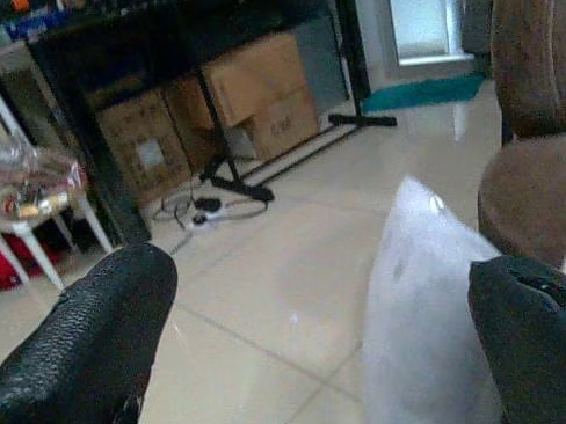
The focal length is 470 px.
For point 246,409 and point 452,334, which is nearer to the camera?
point 452,334

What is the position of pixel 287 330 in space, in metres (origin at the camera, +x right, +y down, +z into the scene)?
(0.011, 0.259, 1.023)

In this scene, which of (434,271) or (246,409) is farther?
(246,409)

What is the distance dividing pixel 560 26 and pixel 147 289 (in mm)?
671

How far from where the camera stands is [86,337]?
2.55 inches

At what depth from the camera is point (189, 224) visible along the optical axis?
163.2cm

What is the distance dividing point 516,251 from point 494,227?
56 mm

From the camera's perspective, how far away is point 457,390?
0.48 m

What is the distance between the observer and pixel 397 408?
21.78 inches

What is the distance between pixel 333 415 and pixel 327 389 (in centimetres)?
5.6

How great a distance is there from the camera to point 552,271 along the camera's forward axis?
93mm

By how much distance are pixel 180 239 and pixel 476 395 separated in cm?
119.9

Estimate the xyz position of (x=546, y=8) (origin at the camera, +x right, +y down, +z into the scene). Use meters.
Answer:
(0.325, -0.250, 0.592)

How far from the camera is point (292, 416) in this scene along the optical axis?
82.9 cm

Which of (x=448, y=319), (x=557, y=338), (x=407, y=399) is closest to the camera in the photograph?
(x=557, y=338)

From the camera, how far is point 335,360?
0.91 m

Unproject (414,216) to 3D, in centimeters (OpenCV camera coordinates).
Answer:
(15.6, 0.5, 55.9)

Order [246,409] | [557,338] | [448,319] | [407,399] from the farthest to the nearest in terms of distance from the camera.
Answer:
[246,409] → [407,399] → [448,319] → [557,338]

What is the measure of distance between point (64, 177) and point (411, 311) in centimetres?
122.3

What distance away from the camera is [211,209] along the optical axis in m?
1.56

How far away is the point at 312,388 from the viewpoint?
0.87 metres

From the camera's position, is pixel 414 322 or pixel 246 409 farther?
pixel 246 409

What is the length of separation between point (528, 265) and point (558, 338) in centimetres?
2.2
